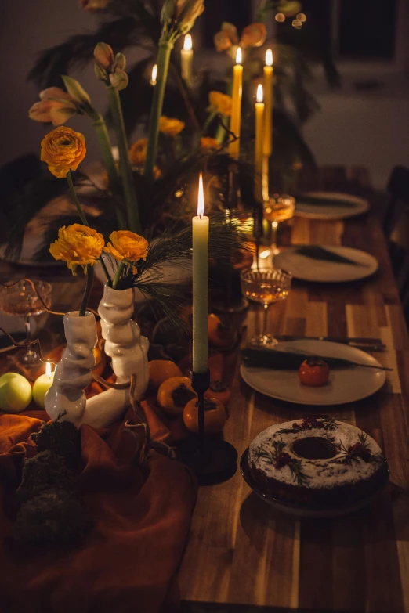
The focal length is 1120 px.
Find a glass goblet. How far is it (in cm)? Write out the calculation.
Location: (266, 295)
Endpoints: (264, 346), (266, 270)
Apparent size = √((266 − 264)² + (346 − 270)²) = 76 px
True size ≈ 14.4 cm
Depth = focal length × true size / apparent size = 1120 × 14.4 / 76 = 212.2 cm
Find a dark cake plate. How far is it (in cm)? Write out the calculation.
Location: (305, 508)
Endpoints: (247, 484), (368, 503)
Apparent size = √((368 − 247)² + (503 − 484)²) = 122 px
True size ≈ 17.3 cm
Depth = focal length × true size / apparent size = 1120 × 17.3 / 122 = 158.8 cm
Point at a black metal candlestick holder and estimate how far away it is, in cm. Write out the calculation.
Location: (205, 447)
Endpoints: (194, 372), (214, 483)
Apparent size = √((214 − 194)² + (483 − 372)²) = 113 px
True size ≈ 17.4 cm
Depth = focal length × true size / apparent size = 1120 × 17.4 / 113 = 172.5 cm
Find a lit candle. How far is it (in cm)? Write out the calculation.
Location: (200, 284)
Endpoints: (200, 372), (201, 176)
Apparent size = √((201 − 200)² + (372 − 176)²) = 196 px
True size ≈ 28.1 cm
Depth = focal length × true size / apparent size = 1120 × 28.1 / 196 = 160.6 cm
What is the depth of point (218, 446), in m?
1.767
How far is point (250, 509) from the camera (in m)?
1.643
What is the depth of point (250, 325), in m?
2.250
